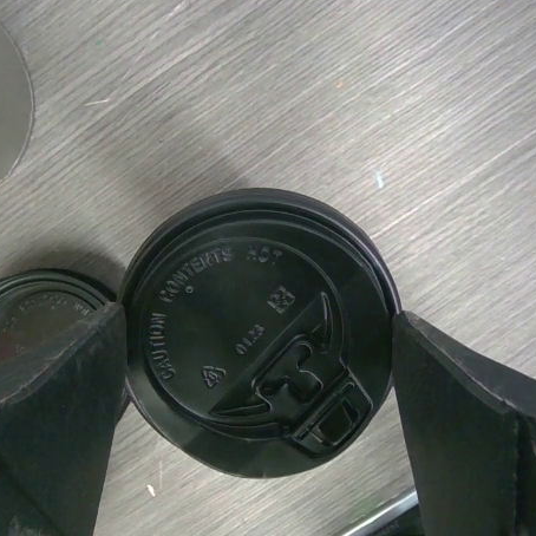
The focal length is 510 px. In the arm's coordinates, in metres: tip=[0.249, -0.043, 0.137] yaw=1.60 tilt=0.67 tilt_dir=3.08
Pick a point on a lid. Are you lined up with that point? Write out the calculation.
Lid: pixel (260, 294)
Spot straight below the gripper: (259, 320)
Offset right in the picture ≈ 0.000 m
Offset up in the picture ≈ 0.007 m
Picture right, in the arm's axes = (cos(yaw), sin(yaw)) = (cos(1.60), sin(1.60)) = (-0.029, 1.000)
Picture up, in the arm's axes = (-sin(yaw), cos(yaw)) = (-1.000, -0.029)
Move = offset right · picture right + offset up · picture up = 0.000 · (-0.029, 1.000) + 0.007 · (-1.000, -0.029) = (-0.007, 0.000) m
Target = tip + move = (0.249, -0.043) + (-0.007, 0.000) = (0.242, -0.043) m
Length of the move = √((-0.007)² + 0.000²) = 0.007 m
Lined up (within 0.02 m)? 0.007 < 0.02, so yes
